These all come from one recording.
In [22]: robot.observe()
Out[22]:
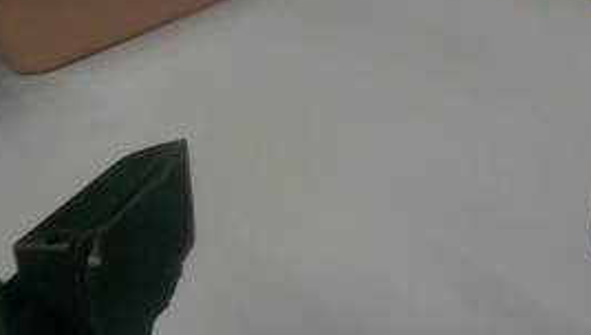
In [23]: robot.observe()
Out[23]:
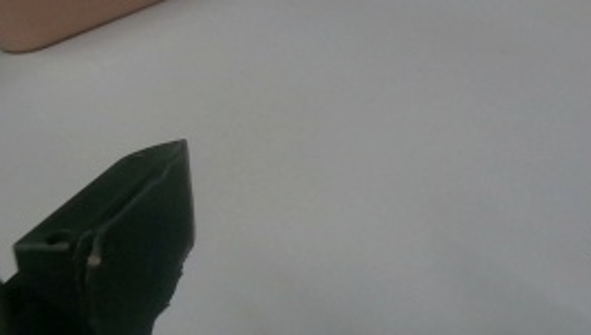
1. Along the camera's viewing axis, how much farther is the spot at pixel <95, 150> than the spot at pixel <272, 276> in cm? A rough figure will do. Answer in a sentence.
It's 8 centimeters farther away.
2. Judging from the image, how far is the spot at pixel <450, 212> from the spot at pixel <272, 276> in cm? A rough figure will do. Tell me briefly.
About 9 centimeters apart.
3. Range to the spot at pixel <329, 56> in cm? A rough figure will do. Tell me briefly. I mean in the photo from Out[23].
Estimated at 34 centimeters.
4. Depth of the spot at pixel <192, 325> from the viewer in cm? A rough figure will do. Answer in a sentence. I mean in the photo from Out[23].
It's roughly 20 centimeters from the lens.
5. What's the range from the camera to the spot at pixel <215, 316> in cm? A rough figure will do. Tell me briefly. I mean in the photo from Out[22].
Looks like 21 centimeters.
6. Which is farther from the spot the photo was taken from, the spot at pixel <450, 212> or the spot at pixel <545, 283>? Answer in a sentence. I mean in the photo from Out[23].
The farther one is the spot at pixel <450, 212>.
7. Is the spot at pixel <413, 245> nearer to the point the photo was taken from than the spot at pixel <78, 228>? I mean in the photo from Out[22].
No
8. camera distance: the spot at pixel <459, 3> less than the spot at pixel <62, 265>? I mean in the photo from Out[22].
No
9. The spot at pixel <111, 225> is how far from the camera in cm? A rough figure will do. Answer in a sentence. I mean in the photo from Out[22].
The spot at pixel <111, 225> sits about 7 centimeters away.
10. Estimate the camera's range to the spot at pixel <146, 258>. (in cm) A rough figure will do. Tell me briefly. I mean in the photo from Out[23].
Approximately 8 centimeters.
